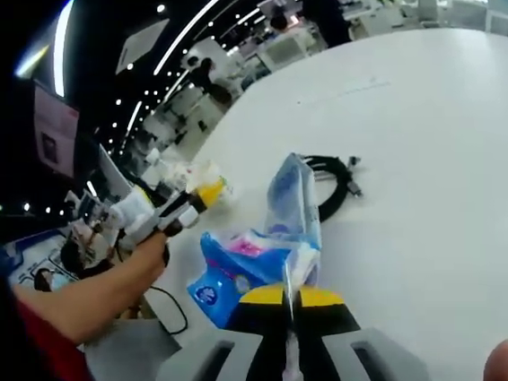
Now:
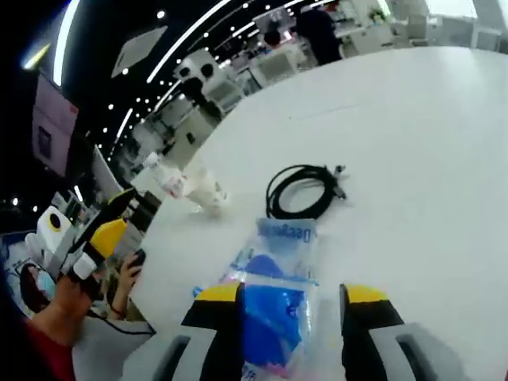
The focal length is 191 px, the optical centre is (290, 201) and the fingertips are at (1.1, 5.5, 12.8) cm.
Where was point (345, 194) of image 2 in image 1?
[360, 190]
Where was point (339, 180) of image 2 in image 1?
[353, 173]
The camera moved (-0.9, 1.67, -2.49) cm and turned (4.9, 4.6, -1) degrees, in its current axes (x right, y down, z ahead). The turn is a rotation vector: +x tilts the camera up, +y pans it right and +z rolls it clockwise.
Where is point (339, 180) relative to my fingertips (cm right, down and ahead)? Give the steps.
Same point in image 1: (353, 173)
Lens distortion: small
Without the rotation = (353, 173) rotated by (-4.9, -4.6, 1) degrees = (336, 191)
Parallax in y = 191 - 180 = 11 px
Pixels from centre = 191 - 201 = -10 px
Depth = (focal length * move down - pixels from centre * move ahead) / parallax = (191 * 1.67 - (-10) * (-2.49)) / 11 = (318.97 - 24.9) / 11 = 294.07 / 11 = 26.7 cm
Right of the camera: about 7.0 cm
Down from the camera: about -3.1 cm
From the fingertips = (right, down, depth) - fingertips = (7.0, -3.1, 26.7) - (1.1, 5.5, 12.8) = (5.9, -8.6, 13.9) cm
Between the fingers? no
